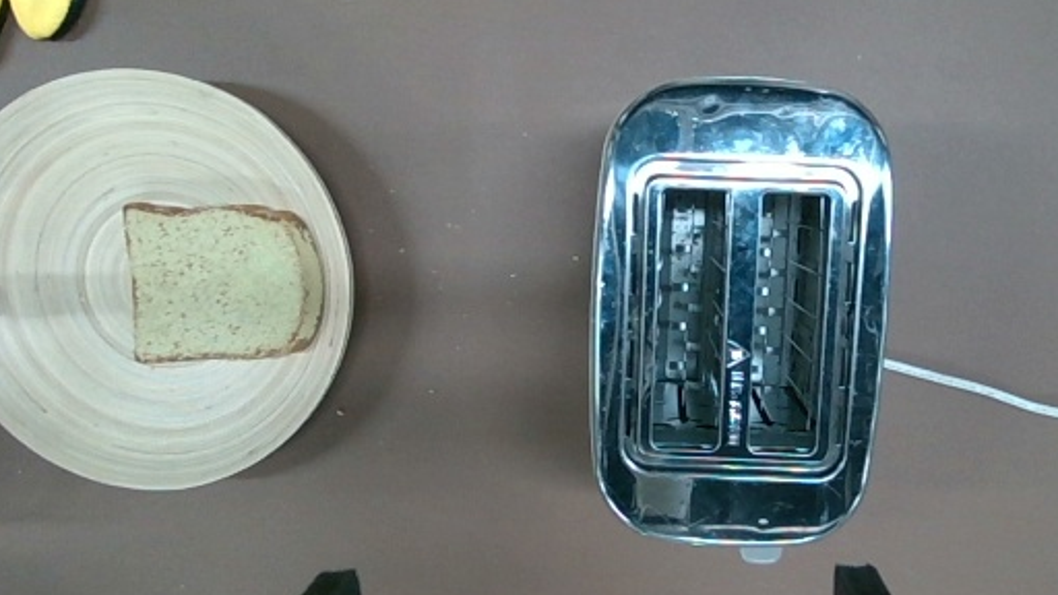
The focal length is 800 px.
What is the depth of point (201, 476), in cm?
58.3
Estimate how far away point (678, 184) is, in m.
0.410
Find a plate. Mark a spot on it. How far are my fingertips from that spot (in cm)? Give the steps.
Where the fingertips would meet: pixel (598, 581), depth ≈ 16.4 cm
Plate: pixel (89, 143), depth ≈ 56.7 cm
Ahead = object depth - fingertip depth = 56.7 - 16.4 = 40.3 cm
Right of the fingertips ≈ -39.2 cm
Down from the fingertips ≈ -16.5 cm
Distance = √(ahead² + right² + down²) = √(40.3² + (-39.2)² + (-16.5)²) = 58.6 cm
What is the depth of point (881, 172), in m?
0.410
